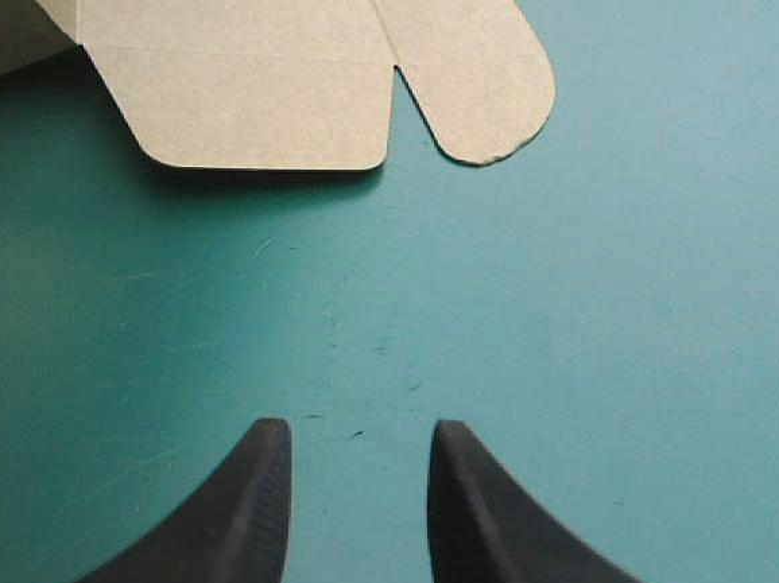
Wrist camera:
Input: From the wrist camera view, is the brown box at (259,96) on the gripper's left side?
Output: Yes
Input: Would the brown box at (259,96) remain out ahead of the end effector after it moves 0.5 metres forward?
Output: No
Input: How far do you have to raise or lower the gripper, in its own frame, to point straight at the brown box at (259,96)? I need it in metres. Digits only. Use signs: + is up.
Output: 0.044
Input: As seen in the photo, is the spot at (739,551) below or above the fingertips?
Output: Below
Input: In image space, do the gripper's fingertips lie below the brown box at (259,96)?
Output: Yes
